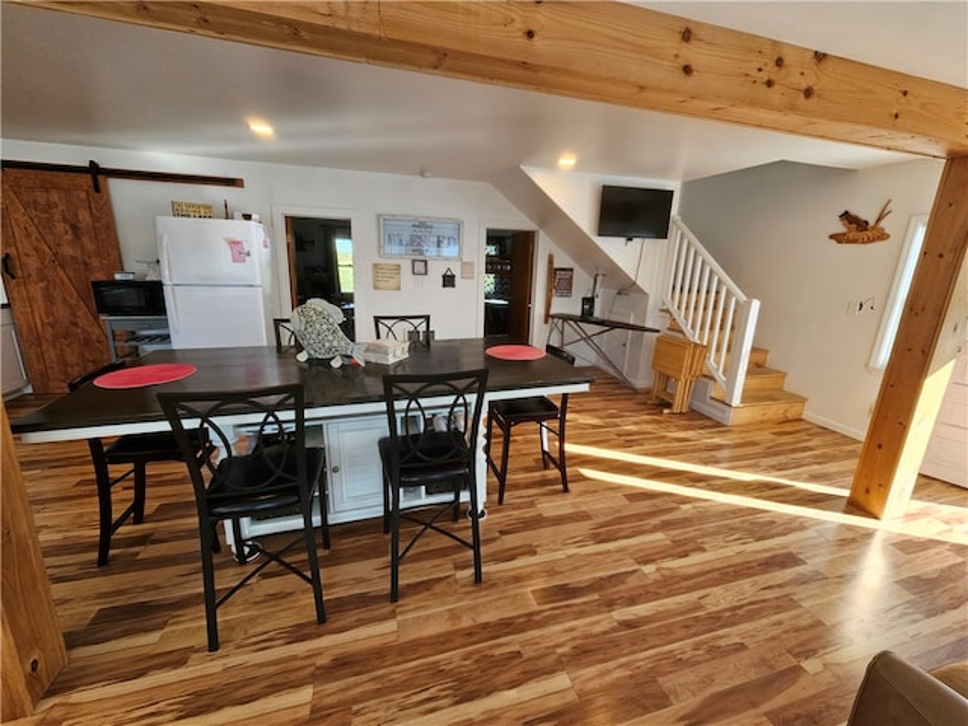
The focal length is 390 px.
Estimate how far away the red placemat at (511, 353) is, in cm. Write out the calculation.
Endpoints: (485, 352), (545, 352)
Actual size ~ 37.4 cm
Size in pixels = 545 - 485 = 60 px
Depth = focal length * actual size / size in pixels = 390 * 37.4 / 60 = 243.1 cm
